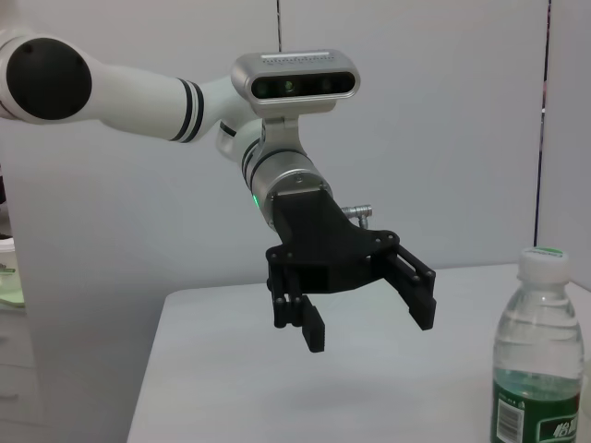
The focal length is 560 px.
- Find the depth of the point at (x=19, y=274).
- The depth is 0.846 metres.
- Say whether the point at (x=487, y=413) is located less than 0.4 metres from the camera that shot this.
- Nope.
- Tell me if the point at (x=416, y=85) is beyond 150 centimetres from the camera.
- Nope.
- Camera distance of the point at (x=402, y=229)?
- Roughly 0.903 metres.
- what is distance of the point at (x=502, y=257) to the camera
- 0.932 metres from the camera.
